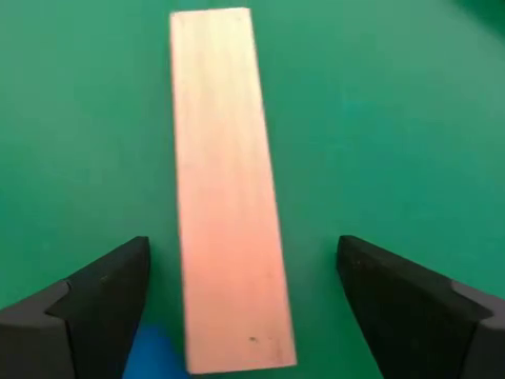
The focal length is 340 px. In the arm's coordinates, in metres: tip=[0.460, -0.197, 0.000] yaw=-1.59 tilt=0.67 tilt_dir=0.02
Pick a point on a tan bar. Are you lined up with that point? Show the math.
Tan bar: at (229, 190)
Going straight down, the gripper lands at: (242, 249)
Gap right in the picture ≈ -0.005 m
Gap up in the picture ≈ 0.013 m
Picture right, in the arm's axes = (cos(yaw), sin(yaw)) = (cos(-1.59), sin(-1.59)) = (-0.019, -1.000)
Picture up, in the arm's axes = (-sin(yaw), cos(yaw)) = (1.000, -0.019)
Move = gap right * picture right + gap up * picture up = -0.005 * (-0.019, -1.000) + 0.013 * (1.000, -0.019) = (0.013, 0.005) m
Goal = tip + move = (0.460, -0.197) + (0.013, 0.005) = (0.473, -0.192) m
Distance to move = sqrt(0.013^2 + 0.005^2) = 0.014 m
Lined up (within 0.02 m)? 0.014 < 0.02, so yes
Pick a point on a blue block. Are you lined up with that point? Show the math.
Blue block: at (153, 353)
Going straight down, the gripper lands at: (242, 249)
Gap right in the picture ≈ -0.026 m
Gap up in the picture ≈ -0.031 m
Picture right, in the arm's axes = (cos(yaw), sin(yaw)) = (cos(-1.59), sin(-1.59)) = (-0.019, -1.000)
Picture up, in the arm's axes = (-sin(yaw), cos(yaw)) = (1.000, -0.019)
Move = gap right * picture right + gap up * picture up = -0.026 * (-0.019, -1.000) + (-0.031) * (1.000, -0.019) = (-0.031, 0.027) m
Goal = tip + move = (0.460, -0.197) + (-0.031, 0.027) = (0.429, -0.170) m
Distance to move = sqrt((-0.031)^2 + 0.027^2) = 0.041 m
Lined up (within 0.02 m)? 0.041 >= 0.02, so no
